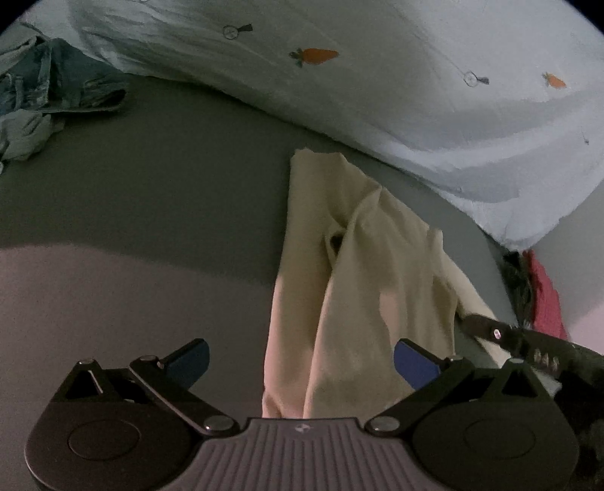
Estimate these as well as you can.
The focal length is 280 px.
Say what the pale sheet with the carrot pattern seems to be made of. Thin woven fabric
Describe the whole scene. A beige piece of cloth lies on a flat grey surface, in front of a black gripper with two open fingers. A pale sheet printed with small carrots hangs across the top, and a crumpled blue-grey garment sits at the upper left. Another black robot arm reaches in from the right, near some red and black cloth.
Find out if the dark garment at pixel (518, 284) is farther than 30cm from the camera yes
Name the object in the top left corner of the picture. It is a crumpled blue-grey garment that looks like denim.
